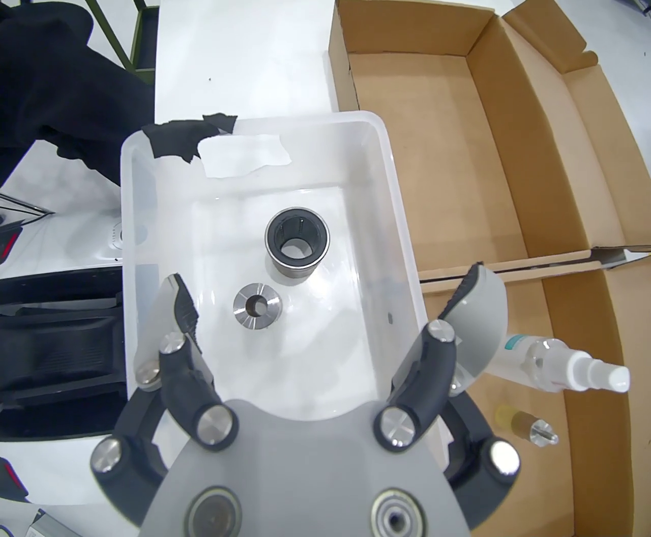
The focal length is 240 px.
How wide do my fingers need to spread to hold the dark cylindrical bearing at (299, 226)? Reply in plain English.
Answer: The dark cylindrical bearing at (299, 226) is roughly 51 mm across.
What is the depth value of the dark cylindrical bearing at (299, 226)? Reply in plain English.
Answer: Along the camera's viewing axis, the dark cylindrical bearing at (299, 226) is 219 mm out.
